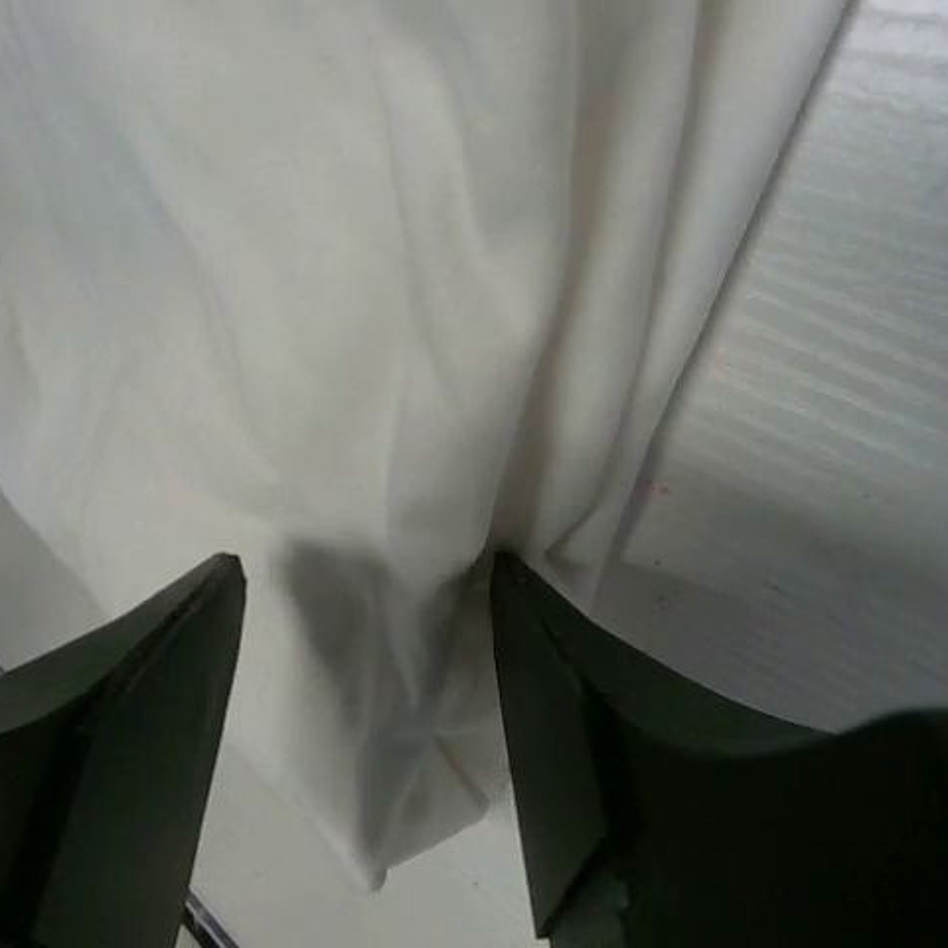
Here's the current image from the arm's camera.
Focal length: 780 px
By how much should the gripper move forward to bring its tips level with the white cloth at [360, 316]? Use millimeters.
17

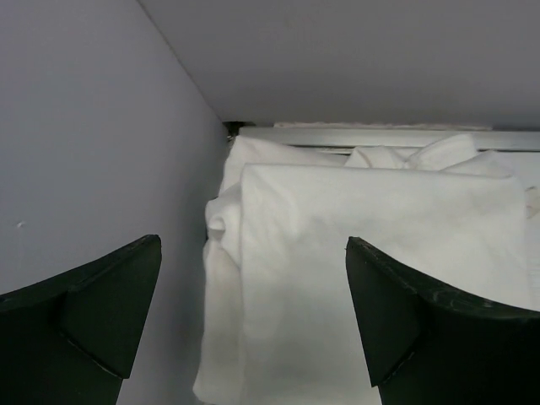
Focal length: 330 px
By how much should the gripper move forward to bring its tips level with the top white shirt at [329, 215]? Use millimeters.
77

